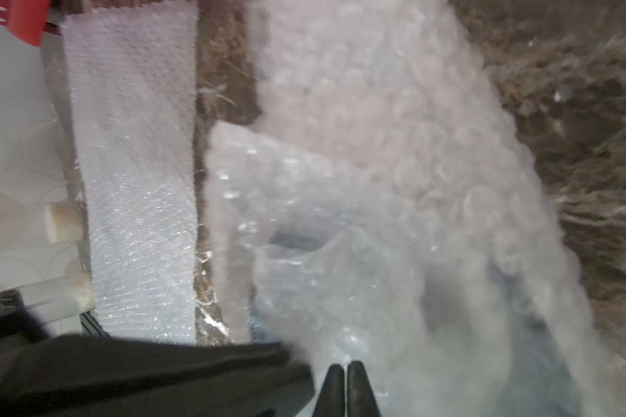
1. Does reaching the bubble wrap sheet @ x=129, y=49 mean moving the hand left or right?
Left.
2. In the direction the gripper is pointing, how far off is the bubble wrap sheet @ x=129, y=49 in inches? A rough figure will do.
~9 in.
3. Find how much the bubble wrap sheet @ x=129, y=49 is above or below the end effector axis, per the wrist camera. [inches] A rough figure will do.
5 in up.
